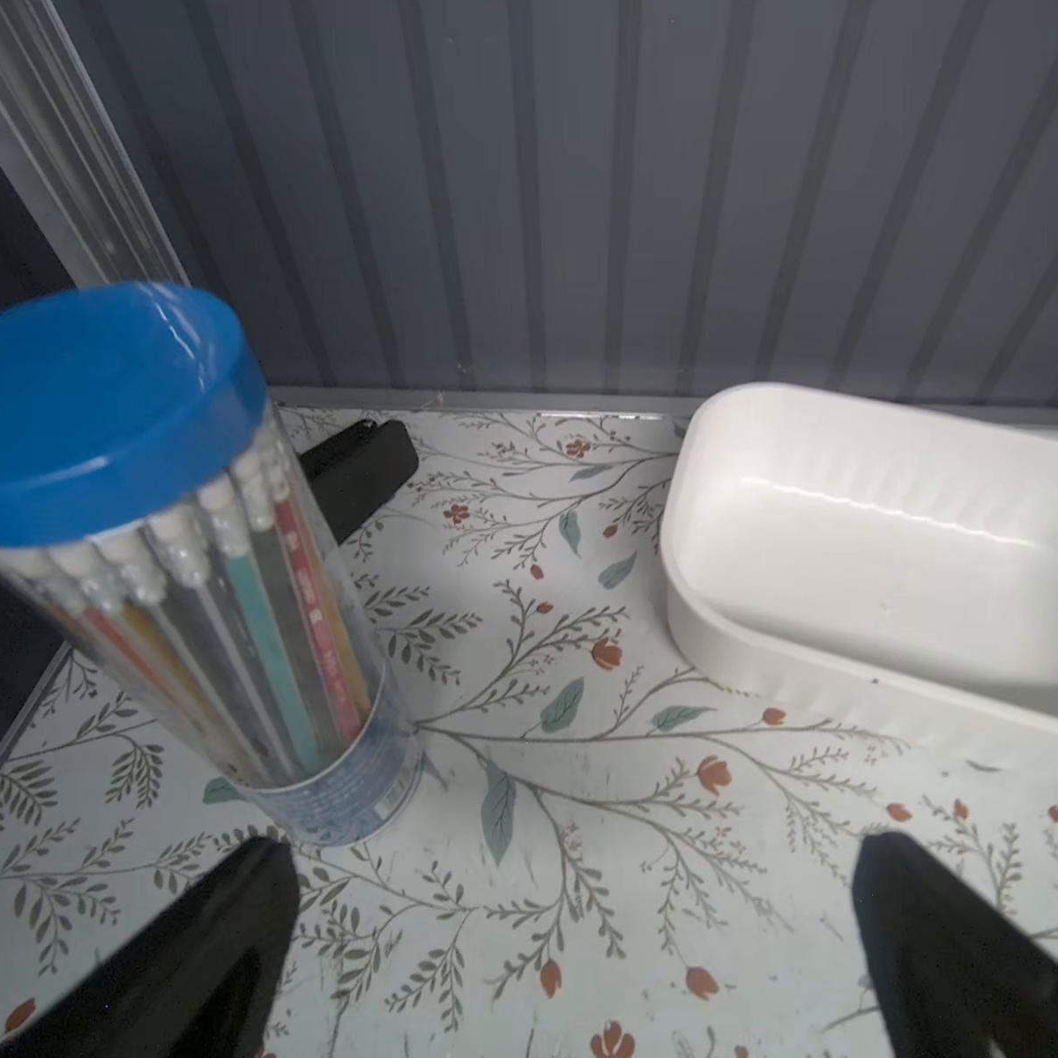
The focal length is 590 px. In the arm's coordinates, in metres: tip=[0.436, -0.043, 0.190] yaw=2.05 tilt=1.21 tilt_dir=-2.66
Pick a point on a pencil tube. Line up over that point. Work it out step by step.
Pencil tube: pixel (88, 413)
Going straight down, the gripper lands at: (578, 1005)
Gap right in the picture ≈ -0.090 m
Gap up in the picture ≈ 0.064 m
Picture right, in the arm's axes = (cos(yaw), sin(yaw)) = (cos(2.05), sin(2.05)) = (-0.461, 0.887)
Picture up, in the arm's axes = (-sin(yaw), cos(yaw)) = (-0.887, -0.461)
Move = gap right * picture right + gap up * picture up = -0.090 * (-0.461, 0.887) + 0.064 * (-0.887, -0.461) = (-0.015, -0.109) m
Goal = tip + move = (0.436, -0.043) + (-0.015, -0.109) = (0.421, -0.152) m
Distance to move = sqrt((-0.015)^2 + (-0.109)^2) = 0.110 m
Lined up before moving (within 0.02 m)? 0.110 >= 0.02, so no
